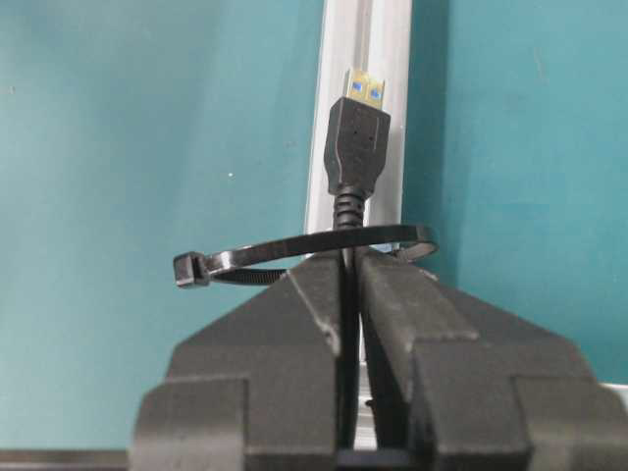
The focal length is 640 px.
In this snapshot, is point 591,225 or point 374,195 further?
point 591,225

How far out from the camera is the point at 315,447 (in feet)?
0.209

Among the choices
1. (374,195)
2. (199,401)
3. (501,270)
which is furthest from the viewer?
(501,270)

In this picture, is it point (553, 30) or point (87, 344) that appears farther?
point (553, 30)

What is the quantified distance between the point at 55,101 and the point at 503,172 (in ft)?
0.555

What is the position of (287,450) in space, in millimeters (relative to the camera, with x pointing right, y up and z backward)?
(-2, -21, -64)

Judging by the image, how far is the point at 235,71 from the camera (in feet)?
0.798

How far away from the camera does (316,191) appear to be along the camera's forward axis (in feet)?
0.676

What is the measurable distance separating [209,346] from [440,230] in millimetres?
166

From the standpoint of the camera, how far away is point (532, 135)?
24.4 centimetres

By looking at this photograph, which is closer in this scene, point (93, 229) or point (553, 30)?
point (93, 229)

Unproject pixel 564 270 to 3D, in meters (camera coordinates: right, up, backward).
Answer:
(0.092, -0.009, -0.231)

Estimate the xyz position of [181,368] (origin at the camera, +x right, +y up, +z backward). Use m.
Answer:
(-0.015, -0.015, -0.075)

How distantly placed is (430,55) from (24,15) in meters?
0.158

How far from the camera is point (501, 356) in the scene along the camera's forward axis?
0.077 m

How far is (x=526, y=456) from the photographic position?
6.5 centimetres

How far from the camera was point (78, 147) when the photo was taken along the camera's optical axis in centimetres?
23.2

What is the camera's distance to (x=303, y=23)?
0.820ft

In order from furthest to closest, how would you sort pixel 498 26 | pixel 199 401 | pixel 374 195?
pixel 498 26 → pixel 374 195 → pixel 199 401

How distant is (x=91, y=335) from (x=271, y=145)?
0.092 meters

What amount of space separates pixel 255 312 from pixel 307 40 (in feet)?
0.581

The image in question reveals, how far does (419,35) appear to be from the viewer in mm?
252

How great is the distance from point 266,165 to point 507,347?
166 millimetres
